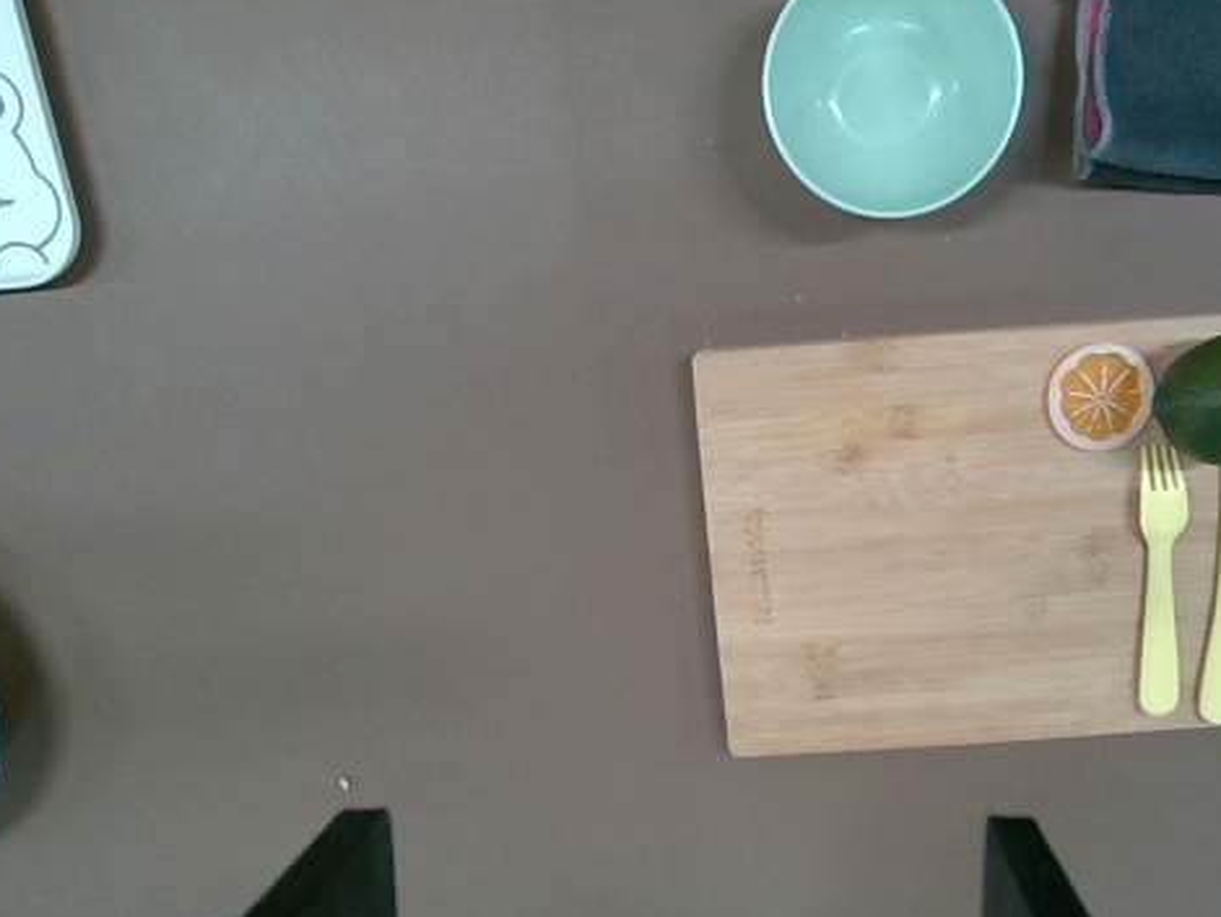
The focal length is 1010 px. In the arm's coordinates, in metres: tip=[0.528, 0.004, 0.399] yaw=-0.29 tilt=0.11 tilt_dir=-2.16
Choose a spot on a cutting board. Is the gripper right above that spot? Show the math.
Cutting board: pixel (928, 567)
Spot straight below the gripper: (759, 429)
Gap right in the picture ≈ 0.093 m
Gap up in the picture ≈ -0.080 m
Picture right, in the arm's axes = (cos(yaw), sin(yaw)) = (cos(-0.29), sin(-0.29)) = (0.958, -0.286)
Picture up, in the arm's axes = (-sin(yaw), cos(yaw)) = (0.286, 0.958)
Move = gap right · picture right + gap up · picture up = 0.093 · (0.958, -0.286) + (-0.080) · (0.286, 0.958) = (0.066, -0.103) m
Target = tip + move = (0.528, 0.004) + (0.066, -0.103) = (0.594, -0.099) m
Length of the move = √(0.066² + (-0.103)²) = 0.122 m
Lined up (within 0.02 m)? 0.122 ≥ 0.02, so no
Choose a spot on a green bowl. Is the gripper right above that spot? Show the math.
Green bowl: pixel (894, 61)
Spot straight below the gripper: (759, 429)
Gap right in the picture ≈ 0.070 m
Gap up in the picture ≈ 0.185 m
Picture right, in the arm's axes = (cos(yaw), sin(yaw)) = (cos(-0.29), sin(-0.29)) = (0.958, -0.286)
Picture up, in the arm's axes = (-sin(yaw), cos(yaw)) = (0.286, 0.958)
Move = gap right · picture right + gap up · picture up = 0.070 · (0.958, -0.286) + 0.185 · (0.286, 0.958) = (0.120, 0.157) m
Target = tip + move = (0.528, 0.004) + (0.120, 0.157) = (0.648, 0.161) m
Length of the move = √(0.120² + 0.157²) = 0.198 m
Lined up (within 0.02 m)? 0.198 ≥ 0.02, so no
